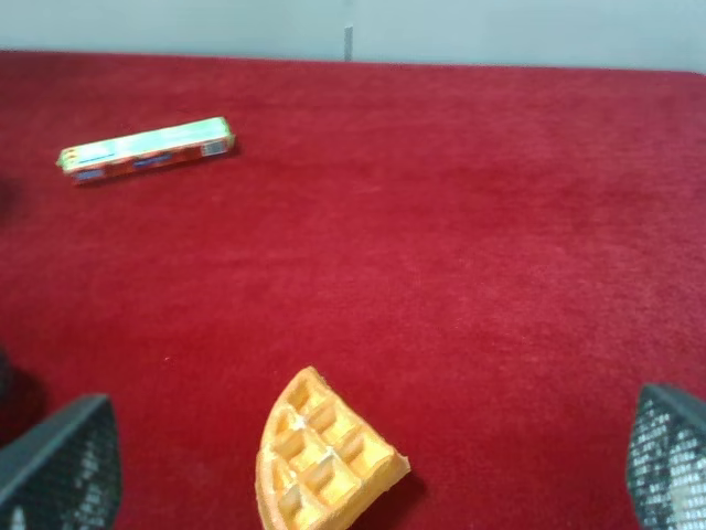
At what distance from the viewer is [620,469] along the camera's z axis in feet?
1.293

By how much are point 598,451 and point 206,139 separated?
0.371m

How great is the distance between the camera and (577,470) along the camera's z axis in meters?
0.394

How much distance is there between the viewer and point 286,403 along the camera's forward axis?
378 millimetres

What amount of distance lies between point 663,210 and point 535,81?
18.4 cm

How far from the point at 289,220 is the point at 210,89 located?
181 mm

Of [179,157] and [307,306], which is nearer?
[307,306]

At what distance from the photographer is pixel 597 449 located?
15.85 inches

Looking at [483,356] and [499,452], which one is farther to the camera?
[483,356]

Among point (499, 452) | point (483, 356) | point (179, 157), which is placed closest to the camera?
point (499, 452)

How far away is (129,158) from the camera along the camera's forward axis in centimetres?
53.5

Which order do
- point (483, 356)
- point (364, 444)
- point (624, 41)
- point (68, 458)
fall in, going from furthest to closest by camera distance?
point (624, 41)
point (483, 356)
point (364, 444)
point (68, 458)

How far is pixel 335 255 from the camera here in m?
0.496

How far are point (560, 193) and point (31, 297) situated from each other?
40.4 cm

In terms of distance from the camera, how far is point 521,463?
396 millimetres

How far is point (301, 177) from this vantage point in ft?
1.802

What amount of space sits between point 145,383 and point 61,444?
34.6 cm

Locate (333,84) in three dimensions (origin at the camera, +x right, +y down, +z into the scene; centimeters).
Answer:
(-2.0, -16.9, 63.1)

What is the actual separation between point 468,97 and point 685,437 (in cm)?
55.9

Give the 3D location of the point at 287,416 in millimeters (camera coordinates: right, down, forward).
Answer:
(-38, 84, 375)

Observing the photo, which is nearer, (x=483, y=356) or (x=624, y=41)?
(x=483, y=356)

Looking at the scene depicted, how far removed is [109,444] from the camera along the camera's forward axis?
0.349 ft

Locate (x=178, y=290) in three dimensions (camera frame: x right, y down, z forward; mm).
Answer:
(-124, 18, 470)
